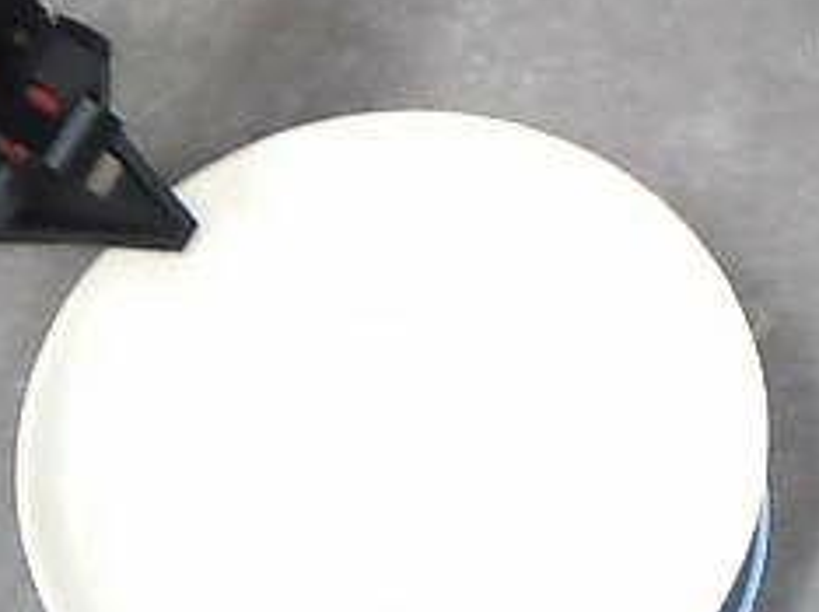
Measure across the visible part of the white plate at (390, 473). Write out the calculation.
Actual span ≈ 20.3 cm
Edges: (19, 458), (764, 458)
Span in pixels = 764 − 19 = 745 px
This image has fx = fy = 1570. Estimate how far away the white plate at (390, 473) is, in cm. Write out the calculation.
Distance = focal length × actual span / span in pixels = 1570 × 20.3 / 745 = 42.8 cm
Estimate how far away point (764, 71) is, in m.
0.55
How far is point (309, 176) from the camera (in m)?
0.47
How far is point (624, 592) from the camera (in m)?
0.40
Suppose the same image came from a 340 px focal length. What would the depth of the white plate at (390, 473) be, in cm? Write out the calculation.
Distance = focal length × actual span / span in pixels = 340 × 20.3 / 745 = 9.3 cm
